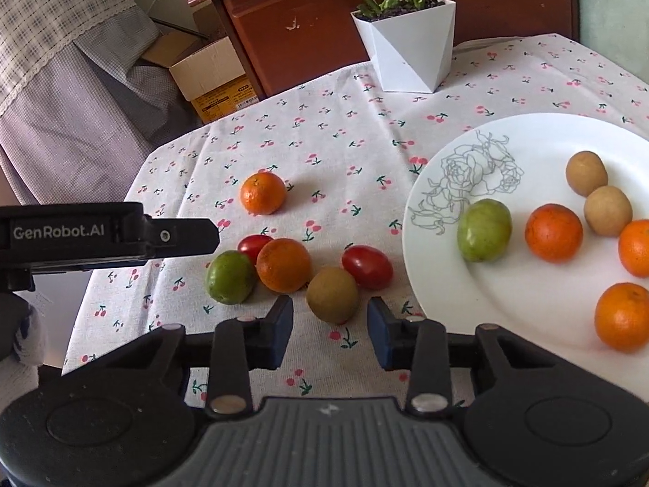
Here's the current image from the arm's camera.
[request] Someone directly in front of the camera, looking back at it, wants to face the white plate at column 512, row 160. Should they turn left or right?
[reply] Left
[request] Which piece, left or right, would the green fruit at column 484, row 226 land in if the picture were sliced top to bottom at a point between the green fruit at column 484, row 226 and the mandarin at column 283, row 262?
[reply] Right
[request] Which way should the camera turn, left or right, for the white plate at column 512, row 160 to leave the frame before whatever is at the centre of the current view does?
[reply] Left
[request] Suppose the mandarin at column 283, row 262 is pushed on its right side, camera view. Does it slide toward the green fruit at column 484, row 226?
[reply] No
